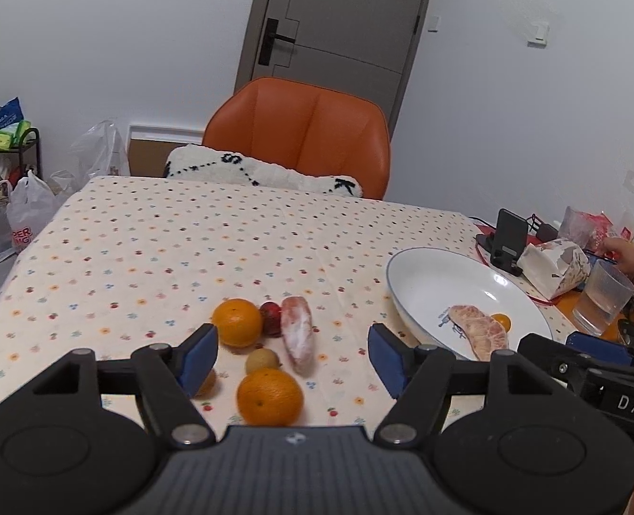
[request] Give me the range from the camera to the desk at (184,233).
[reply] approx. 15.6 inches
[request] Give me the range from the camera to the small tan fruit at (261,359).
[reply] approx. 9.5 inches
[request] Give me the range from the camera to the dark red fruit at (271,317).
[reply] approx. 11.2 inches
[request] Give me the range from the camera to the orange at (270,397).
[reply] approx. 8.0 inches
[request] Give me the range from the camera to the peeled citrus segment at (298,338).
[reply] approx. 10.2 inches
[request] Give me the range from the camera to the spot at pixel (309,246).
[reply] approx. 17.4 inches
